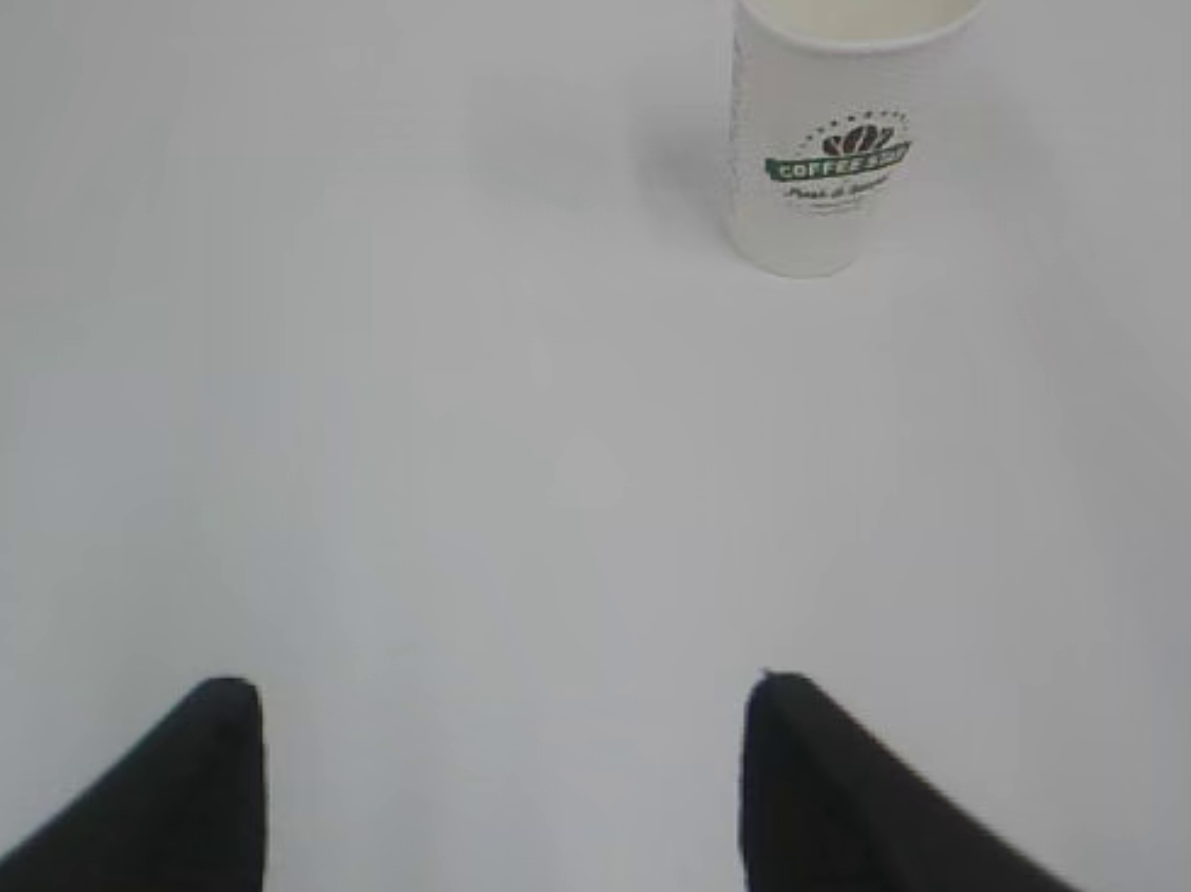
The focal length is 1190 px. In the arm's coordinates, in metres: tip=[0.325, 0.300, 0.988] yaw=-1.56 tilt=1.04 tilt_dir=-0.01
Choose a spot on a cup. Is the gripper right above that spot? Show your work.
Cup: pixel (854, 91)
Going straight down, the gripper lands: below the picture
Error right in the picture ≈ 0.128 m
Error up in the picture ≈ 0.309 m
Picture right, in the arm's axes = (cos(yaw), sin(yaw)) = (cos(-1.56), sin(-1.56)) = (0.011, -1.000)
Picture up, in the arm's axes = (-sin(yaw), cos(yaw)) = (1.000, 0.011)
Move = error right × picture right + error up × picture up = 0.128 × (0.011, -1.000) + 0.309 × (1.000, 0.011) = (0.310, -0.125) m
Target = tip + move = (0.325, 0.300) + (0.310, -0.125) = (0.635, 0.175) m
Distance to move = √(0.310² + (-0.125)²) = 0.334 m
Lined up (within 0.02 m)? 0.334 ≥ 0.02, so no
